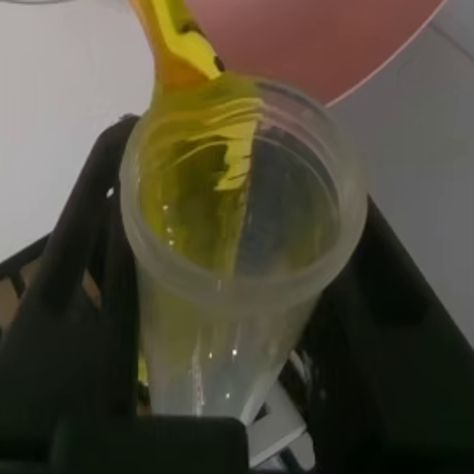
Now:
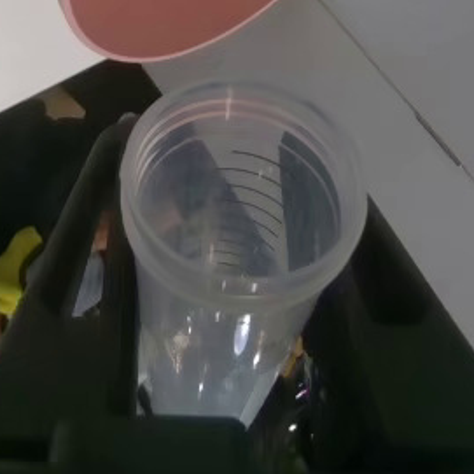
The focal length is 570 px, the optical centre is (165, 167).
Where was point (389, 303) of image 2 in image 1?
on the gripper
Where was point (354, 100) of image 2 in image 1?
out of view
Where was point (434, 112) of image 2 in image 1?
out of view
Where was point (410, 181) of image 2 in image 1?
out of view
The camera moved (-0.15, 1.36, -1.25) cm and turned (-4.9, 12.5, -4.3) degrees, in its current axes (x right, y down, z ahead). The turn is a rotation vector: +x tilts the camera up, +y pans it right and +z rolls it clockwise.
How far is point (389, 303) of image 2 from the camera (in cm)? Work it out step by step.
Same point in image 1: it moves with the camera, so can't triangulate
Depth by eye ≈ 8.3 cm
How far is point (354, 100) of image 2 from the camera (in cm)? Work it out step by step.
Same point in image 1: out of view, so can't triangulate
Depth by eye ≈ 44.2 cm
